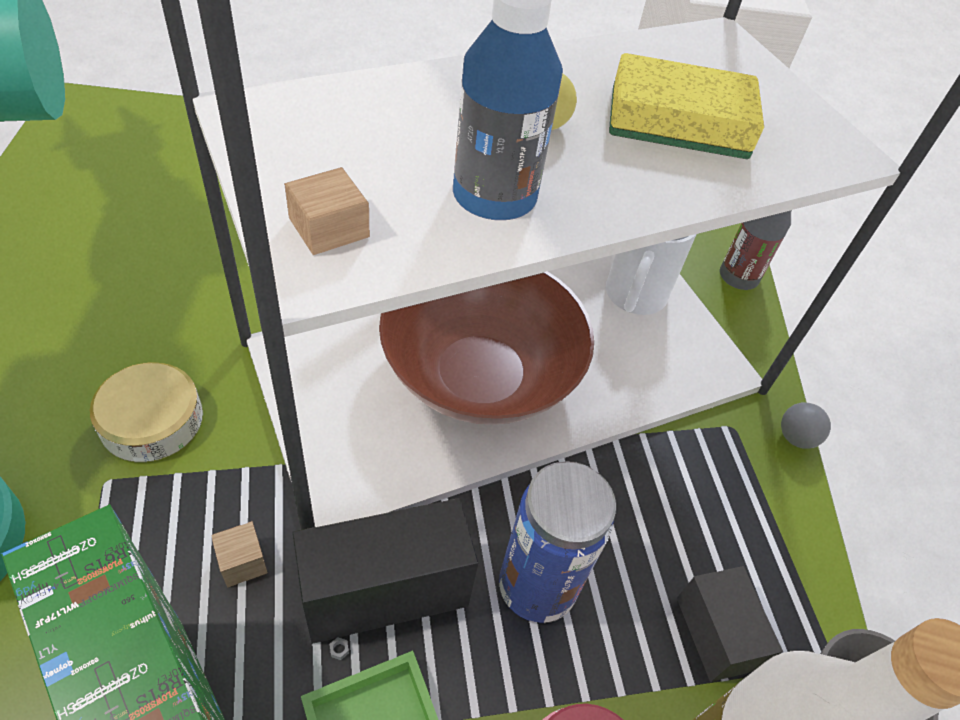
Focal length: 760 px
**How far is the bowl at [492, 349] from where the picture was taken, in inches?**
29.1

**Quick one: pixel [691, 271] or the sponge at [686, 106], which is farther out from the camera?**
pixel [691, 271]

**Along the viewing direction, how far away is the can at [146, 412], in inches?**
25.0

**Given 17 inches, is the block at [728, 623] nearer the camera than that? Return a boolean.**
false

